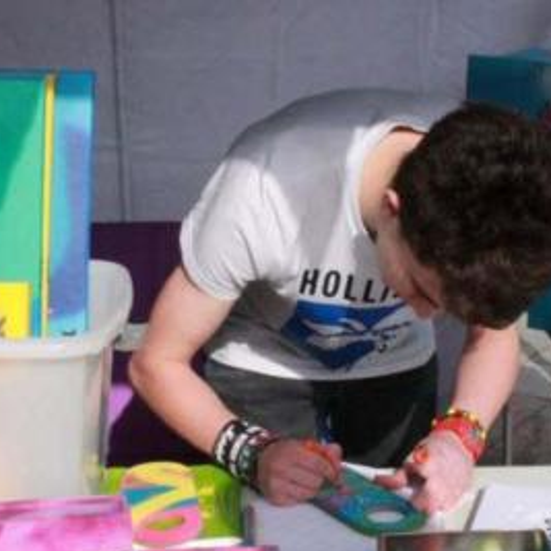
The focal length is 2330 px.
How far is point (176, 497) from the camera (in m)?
3.022
